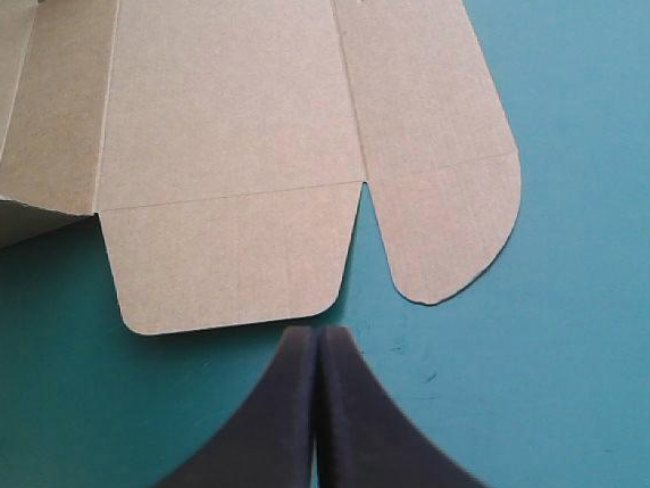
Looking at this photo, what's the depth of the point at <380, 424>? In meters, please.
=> Roughly 0.083 m.
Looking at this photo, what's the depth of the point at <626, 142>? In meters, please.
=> Roughly 0.367 m.
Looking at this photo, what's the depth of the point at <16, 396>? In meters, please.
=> Roughly 0.339 m.
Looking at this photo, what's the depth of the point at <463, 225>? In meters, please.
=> Roughly 0.353 m.
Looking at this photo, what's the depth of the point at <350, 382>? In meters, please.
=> Roughly 0.095 m.
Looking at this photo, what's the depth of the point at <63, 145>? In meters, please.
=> Roughly 0.427 m.
